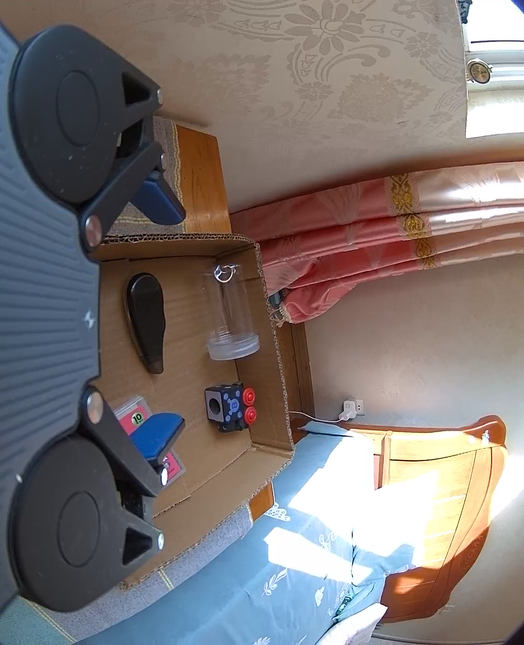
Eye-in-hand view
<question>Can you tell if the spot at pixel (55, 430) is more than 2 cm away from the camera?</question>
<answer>yes</answer>
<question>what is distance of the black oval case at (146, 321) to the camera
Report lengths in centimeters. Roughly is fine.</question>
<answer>roughly 24 cm</answer>
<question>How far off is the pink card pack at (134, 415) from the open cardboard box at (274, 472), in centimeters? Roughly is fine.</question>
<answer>roughly 17 cm</answer>
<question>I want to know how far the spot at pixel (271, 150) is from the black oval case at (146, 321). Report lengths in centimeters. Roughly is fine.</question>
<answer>roughly 40 cm</answer>
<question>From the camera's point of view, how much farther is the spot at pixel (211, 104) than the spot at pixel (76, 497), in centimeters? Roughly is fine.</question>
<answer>roughly 26 cm</answer>
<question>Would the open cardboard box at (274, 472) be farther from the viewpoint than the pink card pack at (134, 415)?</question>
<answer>yes</answer>
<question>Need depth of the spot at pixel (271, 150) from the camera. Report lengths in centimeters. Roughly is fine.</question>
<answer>roughly 48 cm</answer>
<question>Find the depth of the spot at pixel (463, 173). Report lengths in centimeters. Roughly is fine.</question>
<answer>roughly 48 cm</answer>
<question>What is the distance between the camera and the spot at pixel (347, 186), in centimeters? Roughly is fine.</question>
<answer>roughly 66 cm</answer>
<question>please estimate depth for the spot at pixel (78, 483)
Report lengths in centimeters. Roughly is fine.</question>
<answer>roughly 5 cm</answer>
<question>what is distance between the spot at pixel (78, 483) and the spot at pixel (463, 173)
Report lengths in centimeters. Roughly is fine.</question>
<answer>roughly 74 cm</answer>
